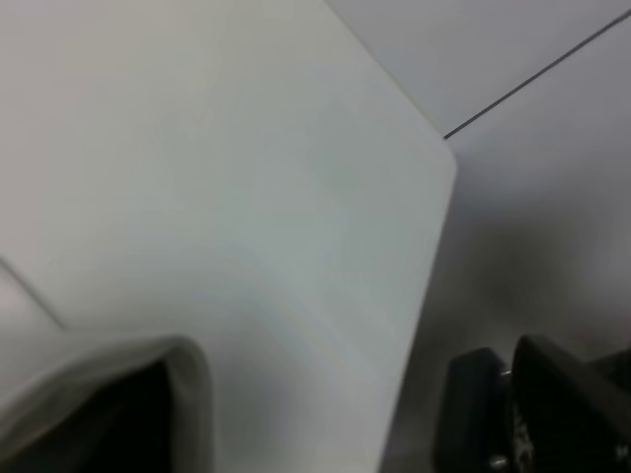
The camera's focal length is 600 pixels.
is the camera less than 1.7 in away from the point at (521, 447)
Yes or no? No
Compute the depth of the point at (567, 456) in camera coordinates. About 85 mm
